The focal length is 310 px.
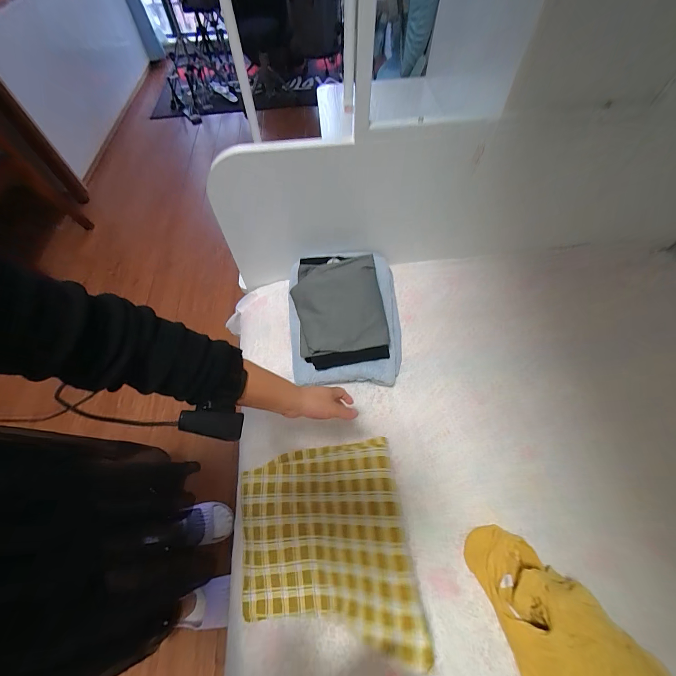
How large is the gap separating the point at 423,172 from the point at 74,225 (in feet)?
6.381

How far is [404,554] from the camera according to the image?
478 mm

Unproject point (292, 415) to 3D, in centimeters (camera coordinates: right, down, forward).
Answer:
(-6.4, 10.6, 42.8)

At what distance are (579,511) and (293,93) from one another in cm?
283.6

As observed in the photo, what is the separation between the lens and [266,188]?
2.275 ft

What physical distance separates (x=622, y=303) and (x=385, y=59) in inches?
51.71

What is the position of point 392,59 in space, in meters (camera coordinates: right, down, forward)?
(0.229, -1.183, 1.281)

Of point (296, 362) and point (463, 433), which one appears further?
point (296, 362)

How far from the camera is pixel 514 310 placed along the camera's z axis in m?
0.806

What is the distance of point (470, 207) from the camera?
754 mm

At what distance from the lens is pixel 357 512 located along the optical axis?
523 mm

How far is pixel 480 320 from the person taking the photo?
0.794 metres

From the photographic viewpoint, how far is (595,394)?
0.673 m

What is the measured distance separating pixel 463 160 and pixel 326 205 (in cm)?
30.4

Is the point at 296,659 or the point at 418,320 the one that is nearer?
the point at 296,659

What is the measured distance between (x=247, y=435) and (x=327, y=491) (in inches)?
8.75

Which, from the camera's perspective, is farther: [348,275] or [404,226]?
[404,226]

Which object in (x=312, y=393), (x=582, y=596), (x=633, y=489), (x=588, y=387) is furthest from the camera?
(x=588, y=387)

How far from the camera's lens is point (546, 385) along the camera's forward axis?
0.692 meters

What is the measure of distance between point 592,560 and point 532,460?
0.550ft

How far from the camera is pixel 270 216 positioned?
0.778 m

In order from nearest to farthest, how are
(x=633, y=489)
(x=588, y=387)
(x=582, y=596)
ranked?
(x=582, y=596), (x=633, y=489), (x=588, y=387)

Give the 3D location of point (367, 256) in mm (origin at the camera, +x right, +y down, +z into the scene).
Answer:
(67, -193, 718)
